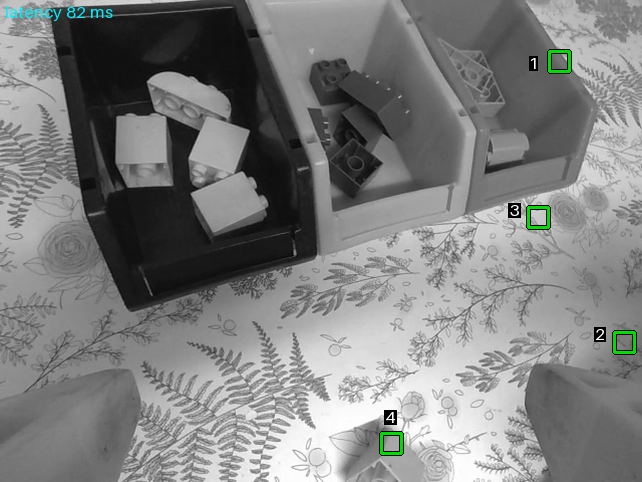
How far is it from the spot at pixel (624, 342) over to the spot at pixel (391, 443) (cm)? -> 22.7
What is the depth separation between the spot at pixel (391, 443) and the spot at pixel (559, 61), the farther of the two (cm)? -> 7.9
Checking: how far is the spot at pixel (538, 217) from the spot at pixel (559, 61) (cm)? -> 12.9
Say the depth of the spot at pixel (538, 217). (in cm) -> 35.0
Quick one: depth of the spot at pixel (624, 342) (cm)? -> 32.0
